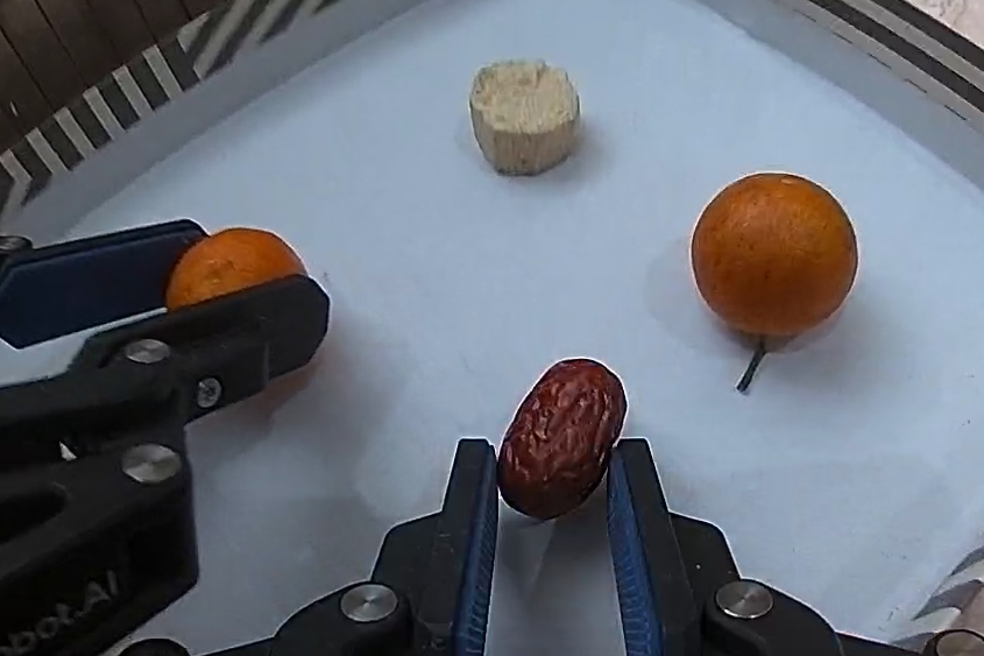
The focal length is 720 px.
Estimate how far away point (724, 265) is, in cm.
12.8
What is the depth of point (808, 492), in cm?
12.5
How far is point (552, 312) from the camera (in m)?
0.155
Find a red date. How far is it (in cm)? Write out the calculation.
Position in the image: (563, 437)
Opposite edges: (523, 514), (601, 364)
Size in the image = √((601 - 523)² + (514 - 364)²) = 169 px
True size ≈ 2.9 cm
Depth = focal length · true size / size in the image = 720 · 2.9 / 169 = 12.4 cm
